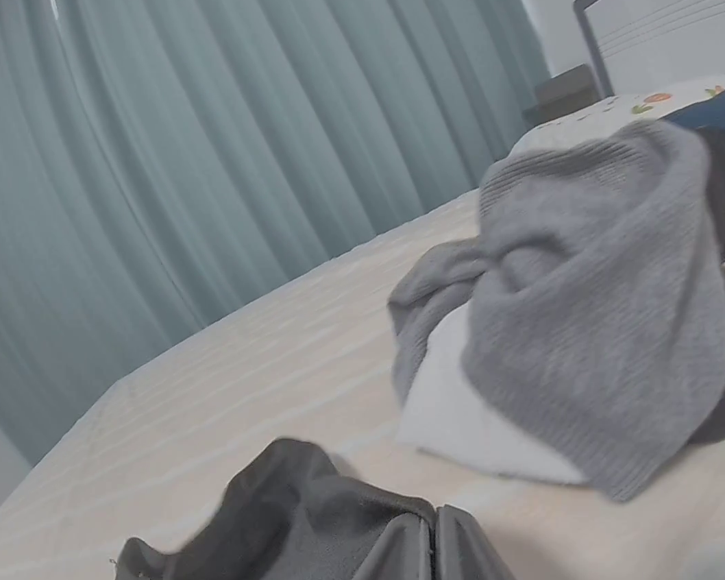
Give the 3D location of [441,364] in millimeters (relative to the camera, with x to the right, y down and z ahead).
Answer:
(38, 36, 165)

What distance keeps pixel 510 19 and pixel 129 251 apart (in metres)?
1.775

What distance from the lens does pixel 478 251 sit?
8.77 inches

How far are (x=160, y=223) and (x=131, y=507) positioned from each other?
1.285 metres

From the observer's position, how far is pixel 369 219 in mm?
1339

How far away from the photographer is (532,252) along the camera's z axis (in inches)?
5.27

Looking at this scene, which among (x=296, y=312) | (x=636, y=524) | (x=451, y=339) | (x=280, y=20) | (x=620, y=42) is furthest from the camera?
(x=280, y=20)

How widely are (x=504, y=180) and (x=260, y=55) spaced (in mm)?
1344

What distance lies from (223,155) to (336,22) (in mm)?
629

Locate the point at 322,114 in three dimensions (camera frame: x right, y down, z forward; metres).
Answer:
(-0.157, -0.633, 1.240)

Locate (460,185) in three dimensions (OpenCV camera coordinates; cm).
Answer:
(36.5, -40.8, 131.8)

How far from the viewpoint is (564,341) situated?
0.098 m

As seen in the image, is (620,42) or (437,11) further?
(437,11)

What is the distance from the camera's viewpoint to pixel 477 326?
4.93 inches

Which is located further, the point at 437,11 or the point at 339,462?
the point at 437,11

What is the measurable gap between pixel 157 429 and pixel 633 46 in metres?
1.363

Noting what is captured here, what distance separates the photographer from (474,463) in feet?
0.431

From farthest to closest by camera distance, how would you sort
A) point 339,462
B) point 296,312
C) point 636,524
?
point 296,312 > point 339,462 > point 636,524

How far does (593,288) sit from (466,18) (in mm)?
1544

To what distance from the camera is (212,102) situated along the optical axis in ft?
3.987

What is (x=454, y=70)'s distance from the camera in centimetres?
122.7

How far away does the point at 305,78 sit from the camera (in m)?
1.204

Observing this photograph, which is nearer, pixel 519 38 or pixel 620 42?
pixel 620 42
